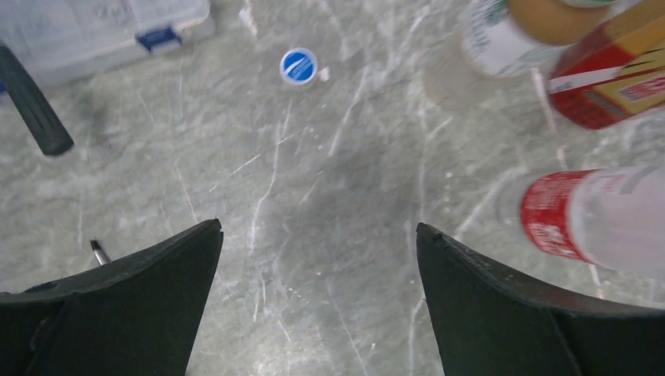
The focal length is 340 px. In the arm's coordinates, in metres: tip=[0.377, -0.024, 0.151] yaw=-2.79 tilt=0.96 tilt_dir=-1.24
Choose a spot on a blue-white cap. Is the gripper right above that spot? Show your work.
Blue-white cap: at (299, 66)
Spot straight below the gripper: (320, 222)
Gap right in the picture ~ -0.018 m
Gap up in the picture ~ 0.124 m
Picture right, in the arm's axes = (cos(yaw), sin(yaw)) = (cos(-2.79), sin(-2.79)) = (-0.939, -0.344)
Picture up, in the arm's axes = (-sin(yaw), cos(yaw)) = (0.344, -0.939)
Move = gap right * picture right + gap up * picture up = -0.018 * (-0.939, -0.344) + 0.124 * (0.344, -0.939) = (0.060, -0.110) m
New position = tip + move = (0.377, -0.024) + (0.060, -0.110) = (0.437, -0.134) m
Length of the move = sqrt(0.060**2 + (-0.110)**2) = 0.125 m
Lined up (within 0.02 m)? 0.125 >= 0.02, so no
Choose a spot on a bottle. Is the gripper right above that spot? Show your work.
Bottle: at (587, 213)
Spot straight below the gripper: (320, 222)
Gap right in the picture ~ 0.147 m
Gap up in the picture ~ 0.009 m
Picture right, in the arm's axes = (cos(yaw), sin(yaw)) = (cos(-2.79), sin(-2.79)) = (-0.939, -0.344)
Picture up, in the arm's axes = (-sin(yaw), cos(yaw)) = (0.344, -0.939)
Move = gap right * picture right + gap up * picture up = 0.147 * (-0.939, -0.344) + 0.009 * (0.344, -0.939) = (-0.135, -0.059) m
New position = tip + move = (0.377, -0.024) + (-0.135, -0.059) = (0.242, -0.083) m
Length of the move = sqrt((-0.135)**2 + (-0.059)**2) = 0.147 m
Lined up (within 0.02 m)? 0.147 >= 0.02, so no
